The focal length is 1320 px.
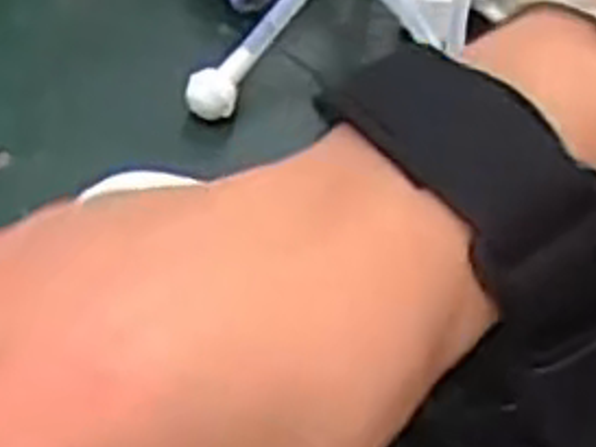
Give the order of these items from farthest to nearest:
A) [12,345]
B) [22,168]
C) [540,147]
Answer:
1. [22,168]
2. [540,147]
3. [12,345]

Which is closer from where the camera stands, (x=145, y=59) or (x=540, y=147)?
(x=540, y=147)

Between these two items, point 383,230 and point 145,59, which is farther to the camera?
point 145,59

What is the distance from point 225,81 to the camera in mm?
364

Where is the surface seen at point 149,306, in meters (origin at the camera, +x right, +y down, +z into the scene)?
(-0.023, 0.013, 0.204)

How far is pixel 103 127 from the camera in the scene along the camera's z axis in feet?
1.220

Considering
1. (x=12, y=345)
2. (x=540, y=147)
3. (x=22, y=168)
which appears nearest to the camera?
(x=12, y=345)

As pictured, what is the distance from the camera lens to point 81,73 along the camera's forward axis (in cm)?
38.3

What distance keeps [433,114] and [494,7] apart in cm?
16.6

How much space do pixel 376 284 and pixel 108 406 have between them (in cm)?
4.9

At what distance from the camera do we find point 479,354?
0.780 feet

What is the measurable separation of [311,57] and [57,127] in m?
0.080

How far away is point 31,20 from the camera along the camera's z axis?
39.7cm

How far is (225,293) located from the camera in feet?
0.683

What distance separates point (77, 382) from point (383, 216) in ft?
0.191

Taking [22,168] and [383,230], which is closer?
[383,230]

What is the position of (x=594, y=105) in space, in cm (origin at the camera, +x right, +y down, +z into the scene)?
(5.3, -2.1, 23.3)

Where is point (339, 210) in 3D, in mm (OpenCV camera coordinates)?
(7, -2, 222)

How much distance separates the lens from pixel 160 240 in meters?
0.219

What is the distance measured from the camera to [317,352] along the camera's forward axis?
0.693 ft

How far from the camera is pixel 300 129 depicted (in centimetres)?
37.7

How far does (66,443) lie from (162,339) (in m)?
0.020

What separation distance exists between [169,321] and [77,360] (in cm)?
1.5
